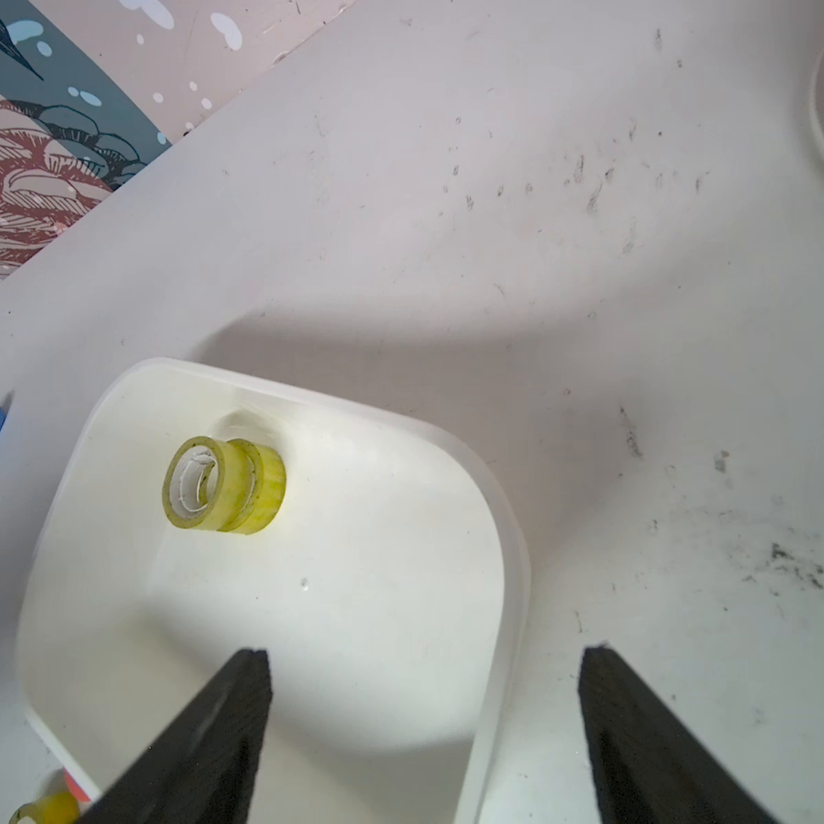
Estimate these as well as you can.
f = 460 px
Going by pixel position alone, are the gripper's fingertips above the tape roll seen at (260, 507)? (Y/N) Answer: N
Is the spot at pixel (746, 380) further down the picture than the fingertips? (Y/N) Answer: N
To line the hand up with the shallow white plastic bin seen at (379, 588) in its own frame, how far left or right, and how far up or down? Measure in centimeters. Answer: 2.1 centimeters to the left; 8.4 centimeters down
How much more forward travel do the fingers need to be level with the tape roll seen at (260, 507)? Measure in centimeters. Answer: 13.6 centimeters
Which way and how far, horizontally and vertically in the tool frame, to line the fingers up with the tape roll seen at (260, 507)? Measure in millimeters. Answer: 87 millimeters to the left; 68 millimeters down
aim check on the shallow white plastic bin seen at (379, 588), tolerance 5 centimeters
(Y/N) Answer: N
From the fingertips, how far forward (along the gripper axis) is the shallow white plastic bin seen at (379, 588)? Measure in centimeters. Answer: 9.9 centimeters
